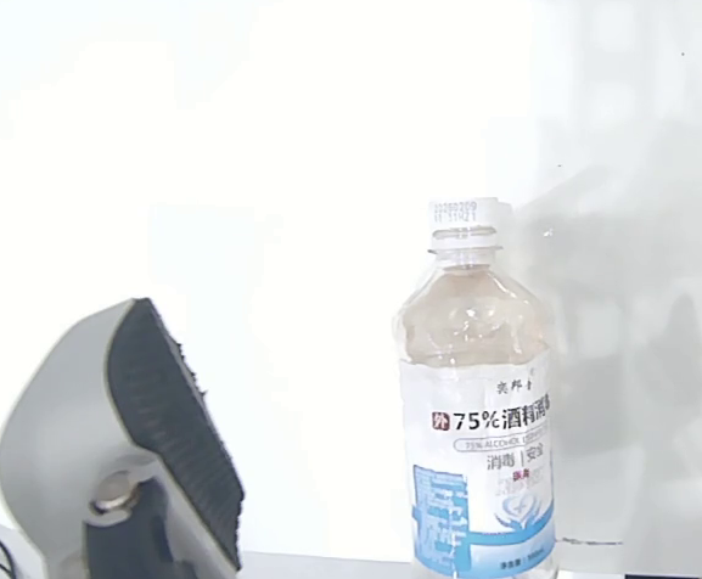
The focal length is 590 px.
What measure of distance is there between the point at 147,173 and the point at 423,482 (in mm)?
200

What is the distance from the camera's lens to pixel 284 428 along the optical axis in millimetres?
310

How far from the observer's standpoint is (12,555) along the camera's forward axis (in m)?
1.151

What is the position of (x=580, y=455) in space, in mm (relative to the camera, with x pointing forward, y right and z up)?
(273, 114, -83)

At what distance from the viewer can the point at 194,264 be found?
0.309m

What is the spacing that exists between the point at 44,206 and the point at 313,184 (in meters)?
0.141

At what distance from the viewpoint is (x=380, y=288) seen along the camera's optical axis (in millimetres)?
286

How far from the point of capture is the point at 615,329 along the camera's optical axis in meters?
0.261

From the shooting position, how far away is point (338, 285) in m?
0.291

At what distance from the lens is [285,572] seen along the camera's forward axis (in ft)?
3.319

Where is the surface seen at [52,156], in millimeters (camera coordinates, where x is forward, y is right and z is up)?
(319, -146, 66)

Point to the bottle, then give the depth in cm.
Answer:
(484, 426), 22.0 cm

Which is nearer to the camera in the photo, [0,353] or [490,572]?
[490,572]

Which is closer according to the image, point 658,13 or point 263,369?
point 658,13

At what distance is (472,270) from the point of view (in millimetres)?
237

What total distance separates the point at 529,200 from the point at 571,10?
0.277ft

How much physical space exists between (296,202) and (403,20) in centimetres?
9.7

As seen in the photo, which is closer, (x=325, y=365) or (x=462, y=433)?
(x=462, y=433)
